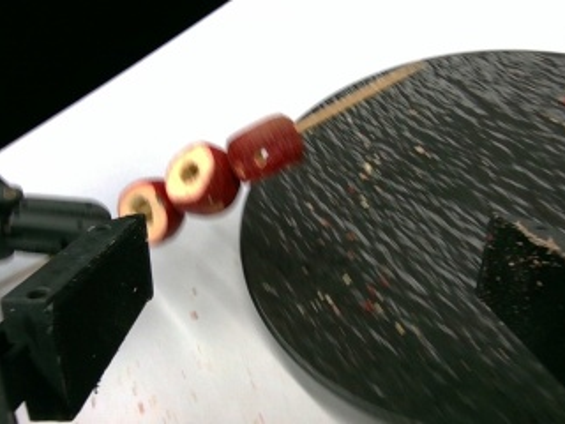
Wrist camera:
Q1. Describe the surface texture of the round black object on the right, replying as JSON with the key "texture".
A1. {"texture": "rough and rippled, like slate"}

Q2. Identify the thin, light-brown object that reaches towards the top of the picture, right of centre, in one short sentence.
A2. It is a wooden skewer.

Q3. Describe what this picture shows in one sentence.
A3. A gripper's dark jaws frame a wooden skewer holding three red-skinned pieces of food, which rests partly over a round black board on a white surface scattered with small crumbs.

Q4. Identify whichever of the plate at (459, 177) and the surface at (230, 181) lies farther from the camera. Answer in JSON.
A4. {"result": "plate at (459, 177)"}

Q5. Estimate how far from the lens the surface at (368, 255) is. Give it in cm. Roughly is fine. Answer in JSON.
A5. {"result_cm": 18}

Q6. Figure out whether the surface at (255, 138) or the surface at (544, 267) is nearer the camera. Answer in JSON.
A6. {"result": "surface at (544, 267)"}

